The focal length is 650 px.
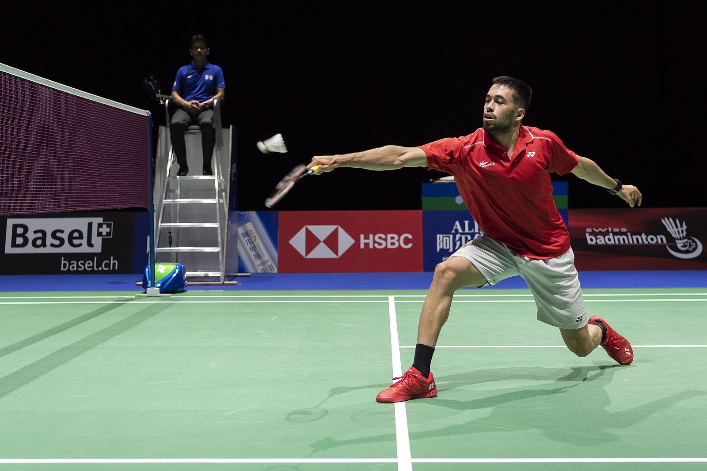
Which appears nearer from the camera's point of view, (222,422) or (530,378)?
(222,422)

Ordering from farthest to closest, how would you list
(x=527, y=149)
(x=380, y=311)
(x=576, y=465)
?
(x=380, y=311) > (x=527, y=149) > (x=576, y=465)

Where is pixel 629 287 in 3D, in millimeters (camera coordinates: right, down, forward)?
(3129, 587, 7410)

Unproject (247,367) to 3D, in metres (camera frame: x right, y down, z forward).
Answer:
(-0.64, 0.80, 3.95)

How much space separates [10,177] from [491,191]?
3498 mm

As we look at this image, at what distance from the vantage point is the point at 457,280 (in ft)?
11.1

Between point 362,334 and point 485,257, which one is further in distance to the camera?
point 362,334

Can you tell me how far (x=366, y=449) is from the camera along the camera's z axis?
8.52 feet

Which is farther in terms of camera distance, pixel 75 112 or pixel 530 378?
pixel 75 112

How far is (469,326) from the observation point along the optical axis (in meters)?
5.20

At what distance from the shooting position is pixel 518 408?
3129 mm

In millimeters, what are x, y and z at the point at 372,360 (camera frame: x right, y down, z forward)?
(121, 786, 4102)

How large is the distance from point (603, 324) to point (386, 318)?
6.81ft

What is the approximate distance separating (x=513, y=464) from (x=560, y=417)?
0.66 meters

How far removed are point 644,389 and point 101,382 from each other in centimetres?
293

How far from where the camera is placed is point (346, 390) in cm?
345

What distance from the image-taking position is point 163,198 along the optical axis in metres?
8.05

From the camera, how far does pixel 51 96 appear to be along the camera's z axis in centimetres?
525

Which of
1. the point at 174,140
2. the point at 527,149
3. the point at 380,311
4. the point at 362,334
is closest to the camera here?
the point at 527,149

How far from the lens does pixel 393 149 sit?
324 cm

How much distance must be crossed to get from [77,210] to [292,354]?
257 centimetres

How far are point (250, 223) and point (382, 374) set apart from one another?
5722 mm

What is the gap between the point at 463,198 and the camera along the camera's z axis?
3.66 m
